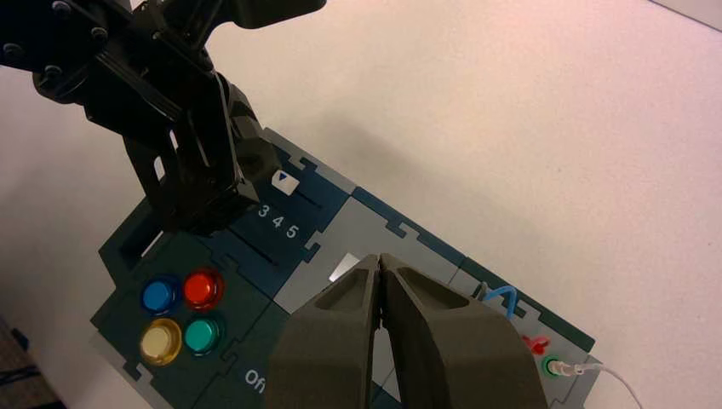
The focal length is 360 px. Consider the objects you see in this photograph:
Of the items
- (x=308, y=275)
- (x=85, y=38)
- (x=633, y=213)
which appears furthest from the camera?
(x=633, y=213)

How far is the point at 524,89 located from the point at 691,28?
0.640ft

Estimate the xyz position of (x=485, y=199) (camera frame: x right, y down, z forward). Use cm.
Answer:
(12.7, -0.6, 35.9)

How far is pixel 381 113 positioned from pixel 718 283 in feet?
1.134

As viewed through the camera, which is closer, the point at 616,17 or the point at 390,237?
the point at 390,237

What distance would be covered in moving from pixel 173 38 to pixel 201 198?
0.075 metres

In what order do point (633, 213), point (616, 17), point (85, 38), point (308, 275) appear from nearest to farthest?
point (85, 38)
point (308, 275)
point (633, 213)
point (616, 17)

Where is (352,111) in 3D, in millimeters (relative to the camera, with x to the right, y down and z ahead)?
(-6, -106, 408)

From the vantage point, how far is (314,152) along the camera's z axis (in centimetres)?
39.6

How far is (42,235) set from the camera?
403 millimetres

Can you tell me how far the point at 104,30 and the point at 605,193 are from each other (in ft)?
1.320

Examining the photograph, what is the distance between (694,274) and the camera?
0.318 meters

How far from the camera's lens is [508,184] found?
36.2 centimetres

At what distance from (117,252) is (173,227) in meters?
0.176

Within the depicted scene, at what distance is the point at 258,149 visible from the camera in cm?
25.2

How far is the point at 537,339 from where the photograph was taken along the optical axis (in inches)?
9.39

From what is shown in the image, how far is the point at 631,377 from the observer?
0.981 ft

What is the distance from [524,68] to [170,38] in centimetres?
36.8

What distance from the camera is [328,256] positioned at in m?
0.273

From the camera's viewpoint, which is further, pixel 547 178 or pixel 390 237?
pixel 547 178

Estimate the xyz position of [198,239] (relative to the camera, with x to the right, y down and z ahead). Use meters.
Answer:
(-0.128, 0.027, 0.289)

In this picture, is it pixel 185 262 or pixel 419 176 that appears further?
pixel 419 176

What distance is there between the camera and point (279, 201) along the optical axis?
289 mm
